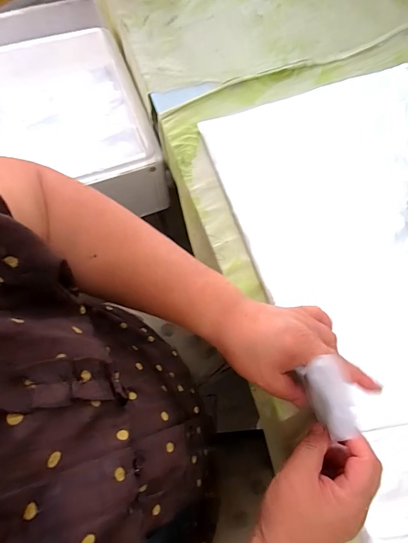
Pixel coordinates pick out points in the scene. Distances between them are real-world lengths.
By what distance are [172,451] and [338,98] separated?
47.7 cm

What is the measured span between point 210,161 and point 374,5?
1.179 feet

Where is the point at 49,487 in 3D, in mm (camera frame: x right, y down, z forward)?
(-80, 115, 173)

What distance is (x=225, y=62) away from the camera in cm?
50.6

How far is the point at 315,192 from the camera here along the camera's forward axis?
0.433m

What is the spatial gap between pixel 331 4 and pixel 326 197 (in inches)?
12.90

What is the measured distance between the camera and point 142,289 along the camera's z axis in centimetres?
31.8

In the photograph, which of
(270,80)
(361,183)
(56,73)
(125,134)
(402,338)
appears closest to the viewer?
(402,338)

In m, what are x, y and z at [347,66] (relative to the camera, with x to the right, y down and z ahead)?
(0.213, -0.295, 0.502)

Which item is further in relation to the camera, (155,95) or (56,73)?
(56,73)

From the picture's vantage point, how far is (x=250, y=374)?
1.000ft

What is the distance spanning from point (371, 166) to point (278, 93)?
6.50 inches

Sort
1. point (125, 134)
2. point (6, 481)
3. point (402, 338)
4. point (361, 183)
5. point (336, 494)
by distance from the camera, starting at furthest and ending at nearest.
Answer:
point (125, 134), point (361, 183), point (402, 338), point (336, 494), point (6, 481)

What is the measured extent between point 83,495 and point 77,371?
7.0cm

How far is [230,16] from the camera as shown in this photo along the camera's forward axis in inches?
21.75

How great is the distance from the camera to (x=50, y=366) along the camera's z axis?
202 millimetres

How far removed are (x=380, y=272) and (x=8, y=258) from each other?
0.372m

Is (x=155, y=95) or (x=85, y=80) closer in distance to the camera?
(x=155, y=95)

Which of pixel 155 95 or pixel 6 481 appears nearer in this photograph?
pixel 6 481

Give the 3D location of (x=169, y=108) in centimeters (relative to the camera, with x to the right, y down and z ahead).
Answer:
(-4.3, -22.1, 49.6)

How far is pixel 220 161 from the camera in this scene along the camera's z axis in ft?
1.521

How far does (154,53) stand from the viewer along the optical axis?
0.530m

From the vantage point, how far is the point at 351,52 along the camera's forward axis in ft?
1.660
